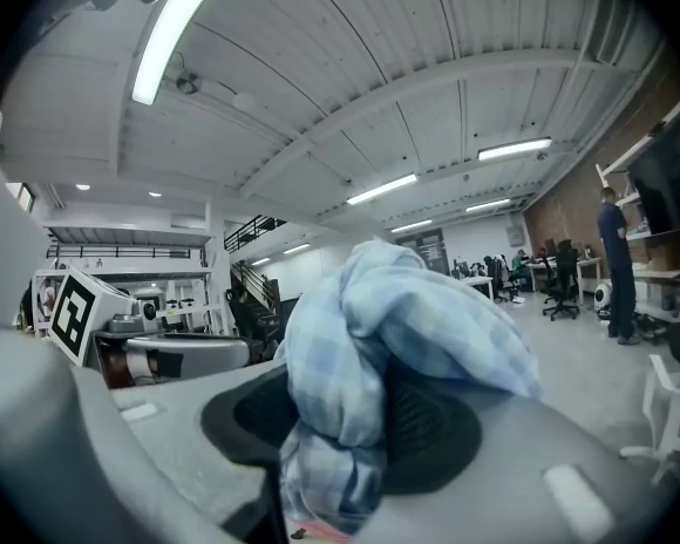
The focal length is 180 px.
How far back from the lens is the spot at pixel <276, 145>? In meters, please.
1.97 m.

How far back from the lens is the spot at pixel <442, 175>? In meters, please.
2.85 m.

How far back from the lens is the spot at pixel <328, 224>? In meters, please.
4.68 m.

How far back from the lens is the spot at pixel <495, 287>? In meters, please.
3.31 m.

